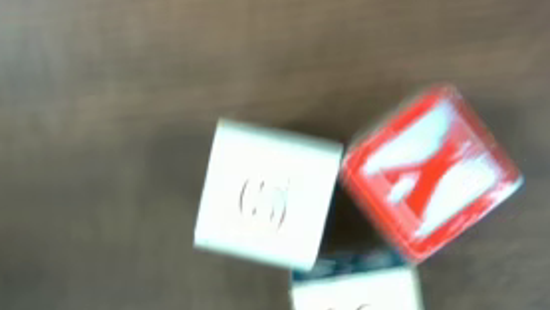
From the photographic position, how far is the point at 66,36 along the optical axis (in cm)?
18.8

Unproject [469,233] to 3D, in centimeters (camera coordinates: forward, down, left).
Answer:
(18.6, 2.2, -5.4)

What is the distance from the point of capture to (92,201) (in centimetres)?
19.0

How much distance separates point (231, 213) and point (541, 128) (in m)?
0.089

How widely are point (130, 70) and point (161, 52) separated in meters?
0.011

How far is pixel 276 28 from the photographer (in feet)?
0.609

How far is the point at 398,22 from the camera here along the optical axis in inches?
7.26

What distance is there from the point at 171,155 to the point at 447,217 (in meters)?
0.079

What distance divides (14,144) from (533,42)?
150 mm

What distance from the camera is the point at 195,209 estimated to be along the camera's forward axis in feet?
0.619

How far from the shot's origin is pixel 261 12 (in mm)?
186

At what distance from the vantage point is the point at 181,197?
18.9 centimetres

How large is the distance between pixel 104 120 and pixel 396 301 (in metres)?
0.097

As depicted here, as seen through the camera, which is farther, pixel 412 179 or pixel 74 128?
pixel 74 128

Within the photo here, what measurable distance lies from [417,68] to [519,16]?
2.9 cm

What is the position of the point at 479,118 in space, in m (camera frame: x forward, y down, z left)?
(0.185, -0.010, -0.055)

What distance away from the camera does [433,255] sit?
187mm

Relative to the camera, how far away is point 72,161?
19.0cm

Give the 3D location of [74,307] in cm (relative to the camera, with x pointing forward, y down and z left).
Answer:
(19.2, 4.7, 6.2)

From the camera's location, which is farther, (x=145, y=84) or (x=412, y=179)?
(x=145, y=84)
